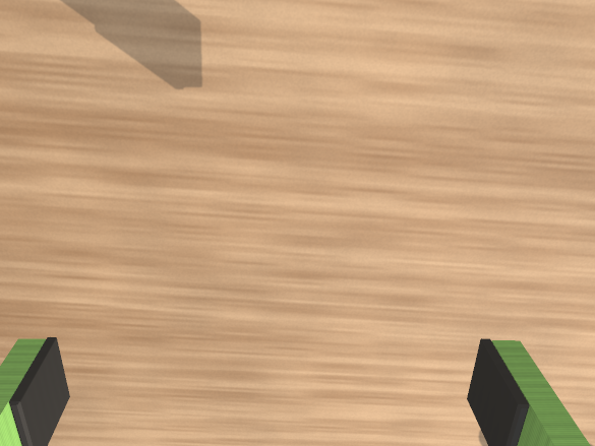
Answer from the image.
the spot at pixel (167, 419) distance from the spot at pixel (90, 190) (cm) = 10.4
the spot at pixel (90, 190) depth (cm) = 16.0
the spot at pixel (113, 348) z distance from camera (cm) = 19.0
